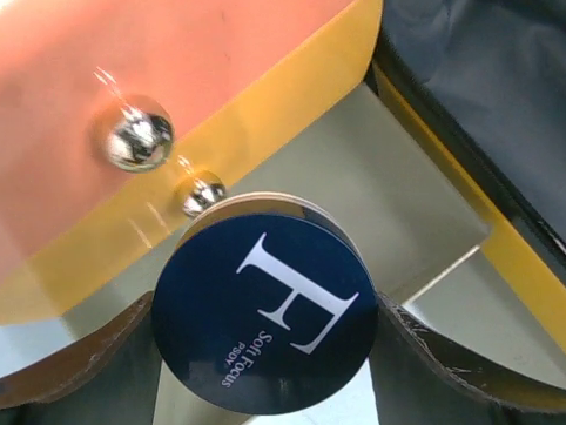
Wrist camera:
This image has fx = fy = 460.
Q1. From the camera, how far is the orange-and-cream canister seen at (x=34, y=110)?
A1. 11.5 cm

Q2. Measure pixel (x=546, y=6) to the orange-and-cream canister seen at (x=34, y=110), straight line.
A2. 32.2 cm

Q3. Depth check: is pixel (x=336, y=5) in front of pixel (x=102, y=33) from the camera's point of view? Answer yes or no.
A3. No

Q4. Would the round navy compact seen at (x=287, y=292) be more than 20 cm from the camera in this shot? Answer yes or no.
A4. No

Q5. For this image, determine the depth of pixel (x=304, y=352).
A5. 12.9 cm

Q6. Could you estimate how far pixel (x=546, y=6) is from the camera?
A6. 30.8 cm

